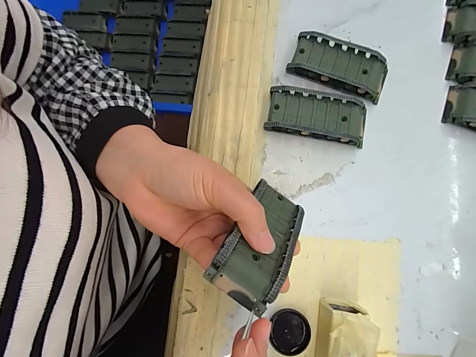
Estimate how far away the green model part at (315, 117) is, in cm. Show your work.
Edge pixels: (269, 106), (365, 124)
Real size ≈ 9.5 cm
Size in the image = √((365 - 269)² + (124 - 106)²) = 98 px
Focal length ≈ 270 px
Depth = focal length × real size / size in the image = 270 × 9.5 / 98 = 26.2 cm
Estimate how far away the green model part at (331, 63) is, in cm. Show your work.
Edge pixels: (296, 48), (384, 81)
Real size ≈ 9.5 cm
Size in the image = √((384 - 296)² + (81 - 48)²) = 94 px
Depth = focal length × real size / size in the image = 270 × 9.5 / 94 = 27.3 cm
